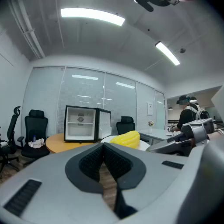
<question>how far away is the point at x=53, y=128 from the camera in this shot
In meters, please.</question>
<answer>Roughly 1.080 meters.</answer>
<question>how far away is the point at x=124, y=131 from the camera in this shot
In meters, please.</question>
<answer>Roughly 1.446 meters.</answer>
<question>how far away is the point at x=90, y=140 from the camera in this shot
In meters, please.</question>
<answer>Roughly 0.788 meters.</answer>
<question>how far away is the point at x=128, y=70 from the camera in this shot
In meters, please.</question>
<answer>Roughly 1.995 meters.</answer>
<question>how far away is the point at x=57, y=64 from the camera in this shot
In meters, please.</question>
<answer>Roughly 1.137 meters.</answer>
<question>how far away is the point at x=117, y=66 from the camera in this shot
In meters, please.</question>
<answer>Roughly 1.823 meters.</answer>
